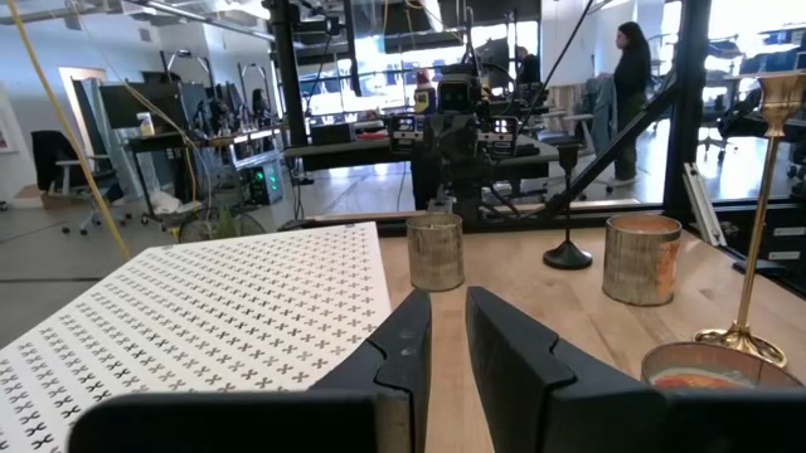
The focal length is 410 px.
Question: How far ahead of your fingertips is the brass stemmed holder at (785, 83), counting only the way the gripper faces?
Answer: 21.6 cm

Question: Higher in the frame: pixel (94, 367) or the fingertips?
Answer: the fingertips

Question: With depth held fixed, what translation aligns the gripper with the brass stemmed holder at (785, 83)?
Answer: 26.4 cm to the right / 5.5 cm up

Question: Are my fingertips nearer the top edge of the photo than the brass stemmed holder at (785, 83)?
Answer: no

